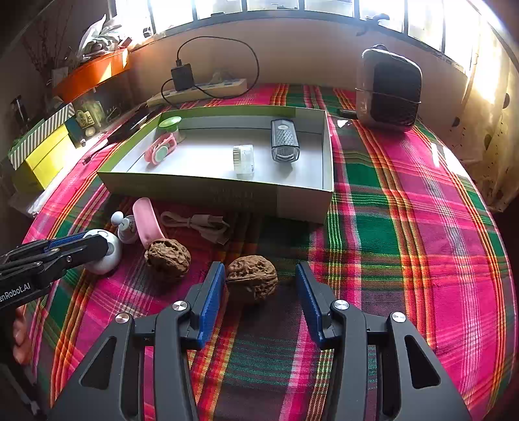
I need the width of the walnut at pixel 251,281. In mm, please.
29 mm
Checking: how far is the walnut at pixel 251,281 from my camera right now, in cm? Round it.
10 cm
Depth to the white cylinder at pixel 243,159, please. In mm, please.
170 mm
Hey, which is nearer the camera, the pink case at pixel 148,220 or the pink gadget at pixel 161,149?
the pink case
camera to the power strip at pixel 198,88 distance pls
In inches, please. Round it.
15 in
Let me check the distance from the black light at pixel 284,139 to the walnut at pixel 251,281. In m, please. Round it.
0.14 m
